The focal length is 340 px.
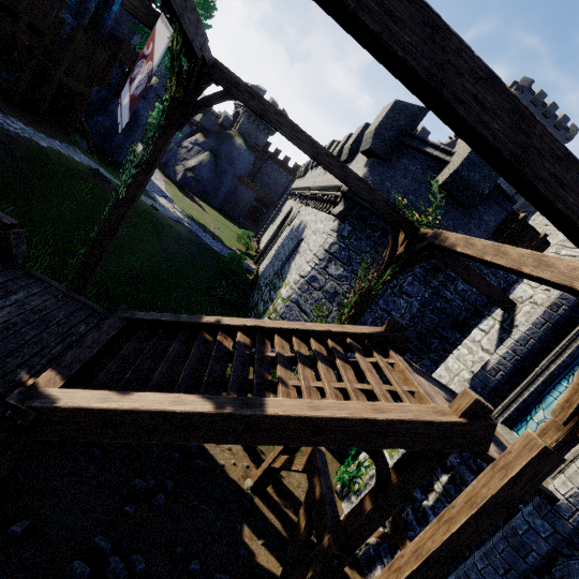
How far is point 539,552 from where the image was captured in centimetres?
541

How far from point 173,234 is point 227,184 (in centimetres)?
2967

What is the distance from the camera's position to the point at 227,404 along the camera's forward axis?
14.7 feet

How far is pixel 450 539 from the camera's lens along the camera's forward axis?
3.54 m

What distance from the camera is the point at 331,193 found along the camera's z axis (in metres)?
16.6

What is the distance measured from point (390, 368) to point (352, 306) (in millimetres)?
2783

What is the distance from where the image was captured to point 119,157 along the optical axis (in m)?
33.3

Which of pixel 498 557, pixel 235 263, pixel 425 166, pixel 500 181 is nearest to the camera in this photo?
pixel 498 557

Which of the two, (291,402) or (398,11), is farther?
(291,402)

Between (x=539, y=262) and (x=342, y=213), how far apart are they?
942 centimetres

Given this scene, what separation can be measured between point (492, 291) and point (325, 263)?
6321 mm

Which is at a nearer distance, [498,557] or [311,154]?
[498,557]

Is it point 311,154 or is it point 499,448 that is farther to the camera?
point 311,154

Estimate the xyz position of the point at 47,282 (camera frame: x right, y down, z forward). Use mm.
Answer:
(-4696, -124, 6702)

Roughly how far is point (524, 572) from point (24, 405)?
7960 mm

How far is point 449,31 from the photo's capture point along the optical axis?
2276 mm

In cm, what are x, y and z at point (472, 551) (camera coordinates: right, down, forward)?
(361, 518, 657)

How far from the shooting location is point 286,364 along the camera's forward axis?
6225mm

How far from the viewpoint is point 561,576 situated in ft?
17.5

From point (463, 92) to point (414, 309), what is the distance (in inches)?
450

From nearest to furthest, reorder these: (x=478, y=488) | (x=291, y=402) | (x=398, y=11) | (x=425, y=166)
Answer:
(x=398, y=11) → (x=478, y=488) → (x=291, y=402) → (x=425, y=166)

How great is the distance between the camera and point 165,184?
39.7m

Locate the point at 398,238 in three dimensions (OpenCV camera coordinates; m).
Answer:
(2.70, -1.25, 8.56)
